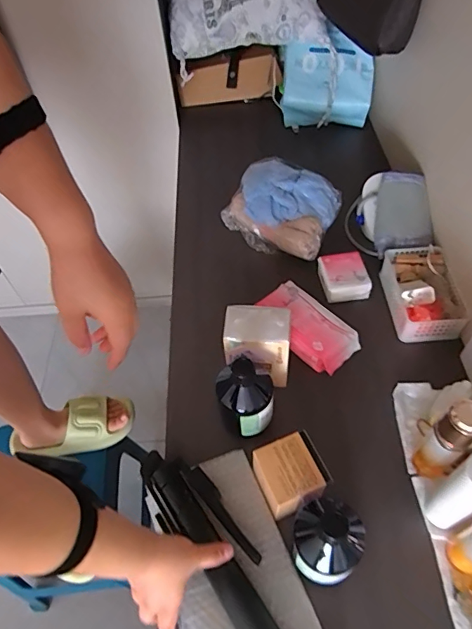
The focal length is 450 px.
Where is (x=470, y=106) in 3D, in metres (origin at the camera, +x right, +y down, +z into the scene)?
(0.477, -0.422, 0.920)

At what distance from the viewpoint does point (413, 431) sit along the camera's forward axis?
651mm

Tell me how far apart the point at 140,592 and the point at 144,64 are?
3.612 ft

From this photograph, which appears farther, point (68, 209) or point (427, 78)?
point (427, 78)

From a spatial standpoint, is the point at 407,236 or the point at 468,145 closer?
the point at 407,236

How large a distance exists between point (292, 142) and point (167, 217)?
39.9 centimetres

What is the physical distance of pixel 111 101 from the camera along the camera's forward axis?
1189mm

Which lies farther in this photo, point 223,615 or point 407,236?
point 407,236

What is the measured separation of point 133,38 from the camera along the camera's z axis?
107.4cm

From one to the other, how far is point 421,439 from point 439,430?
121 millimetres

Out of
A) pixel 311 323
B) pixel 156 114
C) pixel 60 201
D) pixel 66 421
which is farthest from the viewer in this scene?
pixel 156 114

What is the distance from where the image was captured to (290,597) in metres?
0.539

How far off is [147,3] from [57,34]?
280 millimetres

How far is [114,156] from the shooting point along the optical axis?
126.0cm

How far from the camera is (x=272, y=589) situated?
0.544 m

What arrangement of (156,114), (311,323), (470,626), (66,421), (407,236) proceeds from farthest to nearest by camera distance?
(156,114), (66,421), (407,236), (311,323), (470,626)

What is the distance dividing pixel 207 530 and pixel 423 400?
14.14 inches

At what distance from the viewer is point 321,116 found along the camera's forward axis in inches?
41.88

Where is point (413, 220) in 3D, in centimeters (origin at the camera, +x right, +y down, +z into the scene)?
(32.2, -17.0, 82.3)

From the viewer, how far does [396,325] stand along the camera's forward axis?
75.0cm

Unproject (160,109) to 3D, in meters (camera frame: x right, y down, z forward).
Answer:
(-0.193, -0.522, 1.157)

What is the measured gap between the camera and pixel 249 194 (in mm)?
843

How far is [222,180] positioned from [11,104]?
878mm
